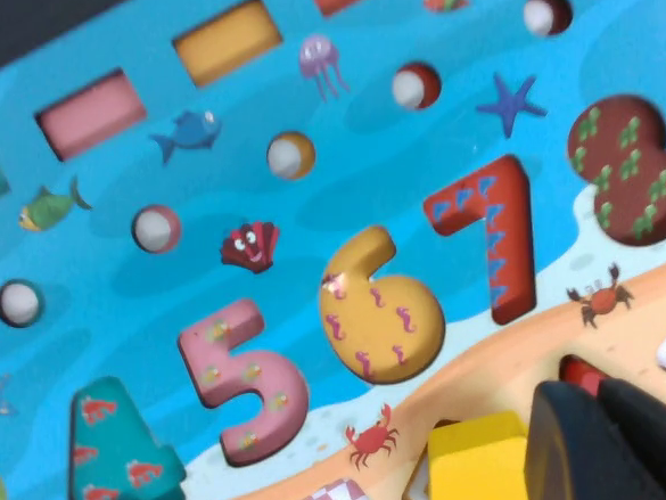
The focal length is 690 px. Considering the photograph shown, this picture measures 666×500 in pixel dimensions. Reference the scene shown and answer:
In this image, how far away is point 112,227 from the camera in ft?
0.582

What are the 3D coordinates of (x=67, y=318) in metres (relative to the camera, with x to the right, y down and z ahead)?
(-0.068, 0.017, 0.177)

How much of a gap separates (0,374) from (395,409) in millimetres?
101

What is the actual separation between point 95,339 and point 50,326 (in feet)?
0.038

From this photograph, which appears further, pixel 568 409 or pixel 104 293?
pixel 104 293

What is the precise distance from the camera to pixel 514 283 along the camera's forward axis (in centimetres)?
18.4

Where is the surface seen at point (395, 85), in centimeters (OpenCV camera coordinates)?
(1.6, -4.3, 18.2)

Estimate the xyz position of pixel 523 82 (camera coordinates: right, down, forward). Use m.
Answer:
(0.050, -0.044, 0.183)

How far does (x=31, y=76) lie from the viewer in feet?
0.584

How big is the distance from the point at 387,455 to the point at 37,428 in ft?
0.295

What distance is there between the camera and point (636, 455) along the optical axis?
0.094m

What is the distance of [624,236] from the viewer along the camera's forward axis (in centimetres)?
18.6

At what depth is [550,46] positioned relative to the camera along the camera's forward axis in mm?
184

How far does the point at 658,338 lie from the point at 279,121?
0.378 ft

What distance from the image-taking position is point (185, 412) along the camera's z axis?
0.586 ft

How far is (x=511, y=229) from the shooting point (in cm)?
18.4

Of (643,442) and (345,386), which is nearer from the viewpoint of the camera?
(643,442)

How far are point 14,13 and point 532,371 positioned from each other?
165mm

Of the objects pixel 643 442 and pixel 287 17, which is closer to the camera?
pixel 643 442

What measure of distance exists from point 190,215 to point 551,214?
3.71 inches

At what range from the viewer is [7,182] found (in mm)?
176
